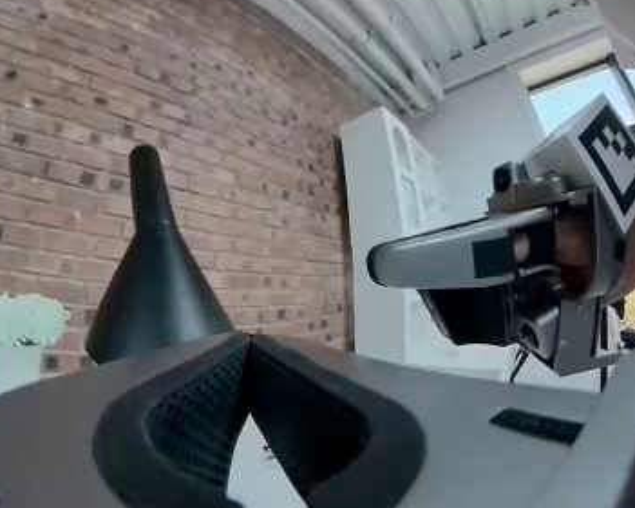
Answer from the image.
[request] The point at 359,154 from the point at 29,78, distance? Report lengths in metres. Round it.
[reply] 1.4
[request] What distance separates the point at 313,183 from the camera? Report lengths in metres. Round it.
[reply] 1.3
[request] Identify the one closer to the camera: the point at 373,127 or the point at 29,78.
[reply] point at 29,78
